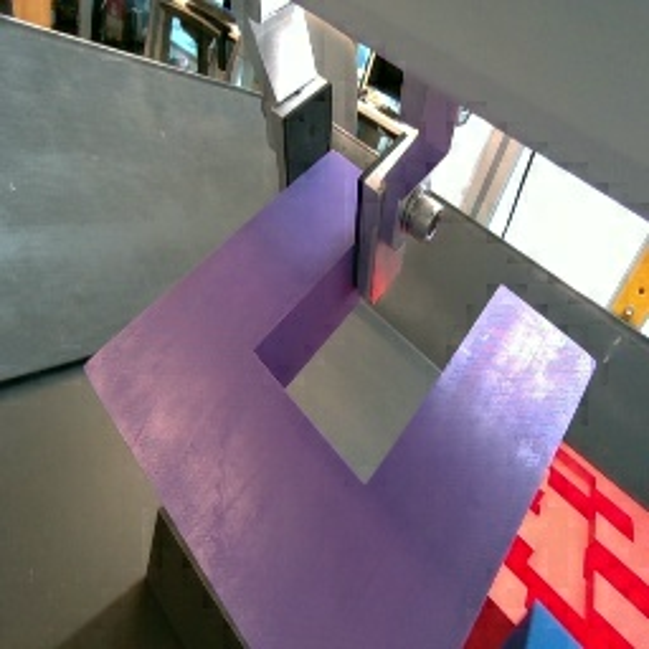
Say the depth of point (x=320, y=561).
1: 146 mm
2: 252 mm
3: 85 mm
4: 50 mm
3

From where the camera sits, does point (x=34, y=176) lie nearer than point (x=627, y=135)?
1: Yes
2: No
2

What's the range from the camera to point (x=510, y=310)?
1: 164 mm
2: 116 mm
2

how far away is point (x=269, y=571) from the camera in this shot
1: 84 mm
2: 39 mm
1

